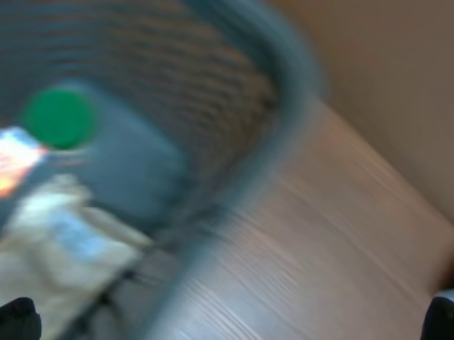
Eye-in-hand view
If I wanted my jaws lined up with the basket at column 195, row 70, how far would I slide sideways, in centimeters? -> Left by 1.7 centimeters.
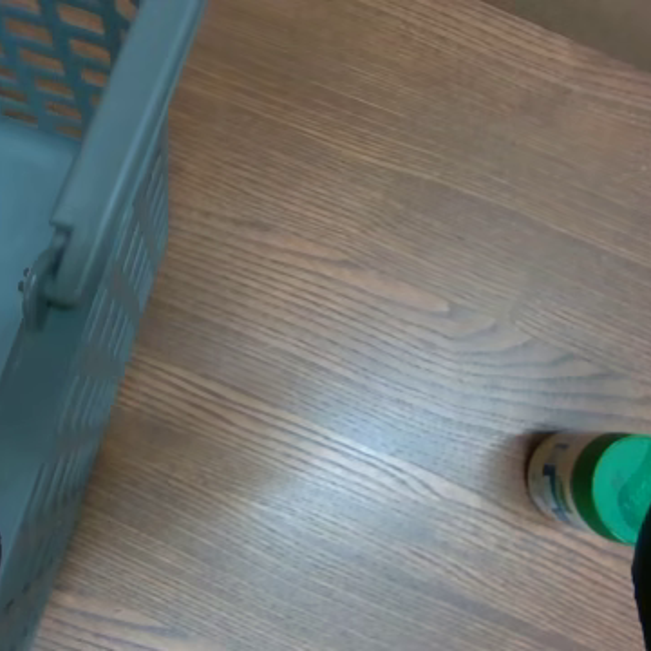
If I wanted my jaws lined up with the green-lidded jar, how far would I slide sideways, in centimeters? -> Right by 15.6 centimeters.
